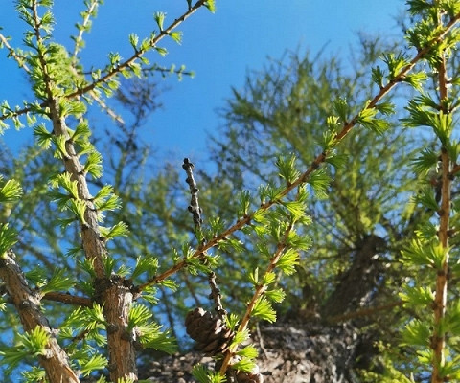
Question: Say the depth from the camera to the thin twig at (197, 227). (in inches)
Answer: 17.5 inches.

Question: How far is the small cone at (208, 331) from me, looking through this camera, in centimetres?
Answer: 42.1 centimetres.

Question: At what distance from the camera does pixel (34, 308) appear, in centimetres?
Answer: 40.9 centimetres.

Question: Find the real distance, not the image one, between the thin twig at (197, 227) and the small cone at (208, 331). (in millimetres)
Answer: 61 millimetres.

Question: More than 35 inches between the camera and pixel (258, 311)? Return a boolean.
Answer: False

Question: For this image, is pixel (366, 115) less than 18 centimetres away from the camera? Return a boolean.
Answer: False

